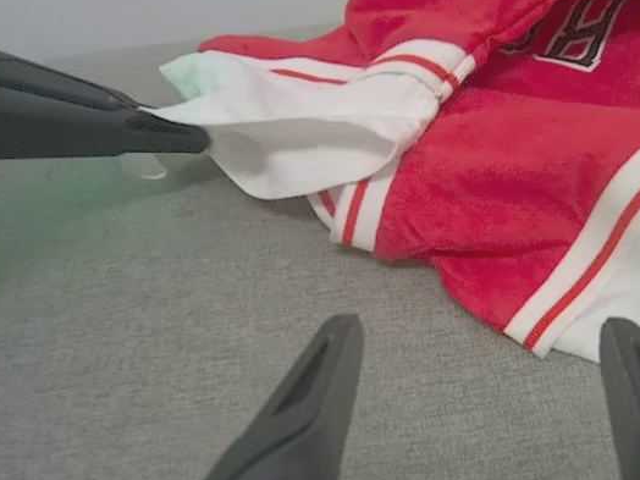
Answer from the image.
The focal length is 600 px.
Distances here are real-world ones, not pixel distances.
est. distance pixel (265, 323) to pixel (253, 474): 13.8 cm
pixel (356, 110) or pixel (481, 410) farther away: Pixel (356, 110)
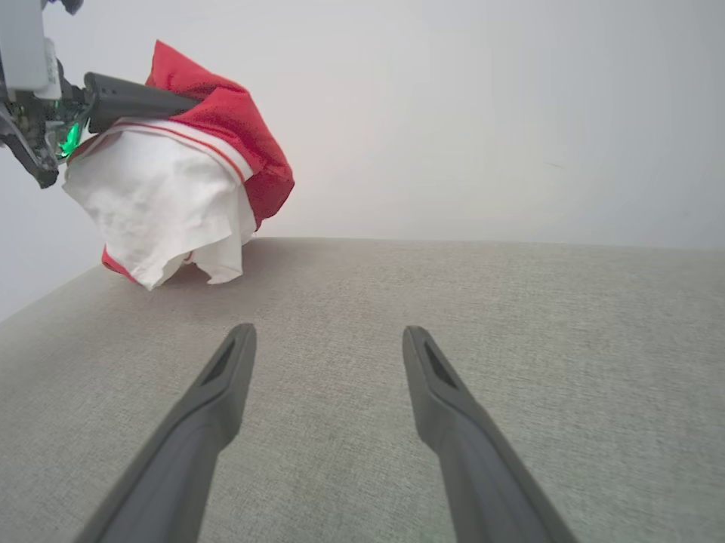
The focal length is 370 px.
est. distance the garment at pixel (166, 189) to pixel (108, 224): 5.6 cm
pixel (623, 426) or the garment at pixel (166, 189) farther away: The garment at pixel (166, 189)
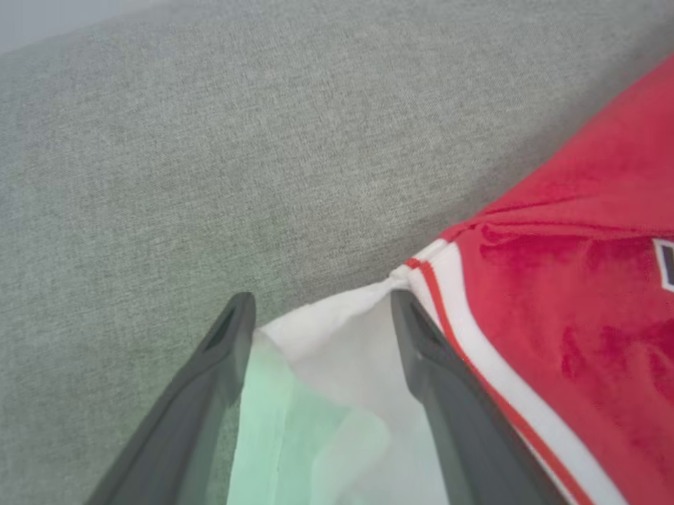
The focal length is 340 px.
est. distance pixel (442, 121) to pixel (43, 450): 20.9 cm
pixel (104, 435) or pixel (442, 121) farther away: Pixel (442, 121)
